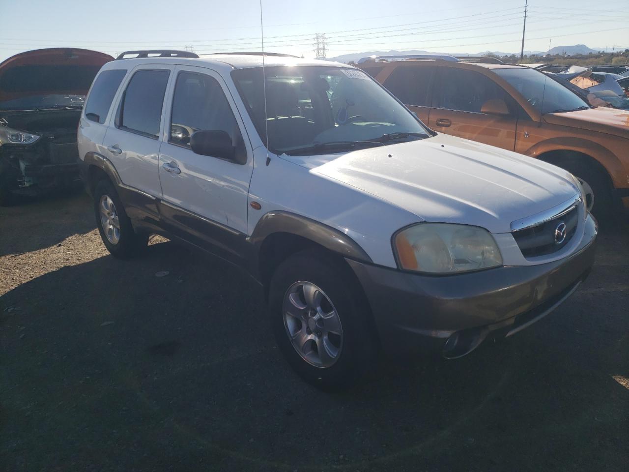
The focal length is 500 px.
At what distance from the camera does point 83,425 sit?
105 inches

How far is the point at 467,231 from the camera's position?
2396 mm

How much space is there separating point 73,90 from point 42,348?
6.04 metres

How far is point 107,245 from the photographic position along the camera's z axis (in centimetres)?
508

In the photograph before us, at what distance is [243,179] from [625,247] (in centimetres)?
401

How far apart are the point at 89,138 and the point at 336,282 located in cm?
353

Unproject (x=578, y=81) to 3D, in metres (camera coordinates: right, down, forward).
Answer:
(6.78, -3.96, 12.91)

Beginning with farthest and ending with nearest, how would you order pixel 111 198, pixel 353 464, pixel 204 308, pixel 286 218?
pixel 111 198 → pixel 204 308 → pixel 286 218 → pixel 353 464

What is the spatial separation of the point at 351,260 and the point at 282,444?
3.19 feet

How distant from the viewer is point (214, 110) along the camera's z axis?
345 centimetres

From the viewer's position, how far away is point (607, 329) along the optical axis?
11.3 ft

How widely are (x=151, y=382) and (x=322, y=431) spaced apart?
113 cm

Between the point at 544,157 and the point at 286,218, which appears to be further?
the point at 544,157

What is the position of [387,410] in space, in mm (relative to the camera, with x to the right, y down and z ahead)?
(398, 947, 2723)

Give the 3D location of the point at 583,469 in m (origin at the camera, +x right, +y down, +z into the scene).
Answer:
(1.20, 1.04, 2.25)

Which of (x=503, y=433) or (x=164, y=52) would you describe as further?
(x=164, y=52)

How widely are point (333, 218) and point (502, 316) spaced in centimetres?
94

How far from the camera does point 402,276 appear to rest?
2324 millimetres

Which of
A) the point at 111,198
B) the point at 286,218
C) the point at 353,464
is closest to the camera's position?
the point at 353,464

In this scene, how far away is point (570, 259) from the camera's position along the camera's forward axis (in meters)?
2.70

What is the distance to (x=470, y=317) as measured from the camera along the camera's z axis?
90.9 inches

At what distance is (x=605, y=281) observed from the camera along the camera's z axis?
4.21 m

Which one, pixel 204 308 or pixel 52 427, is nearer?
pixel 52 427
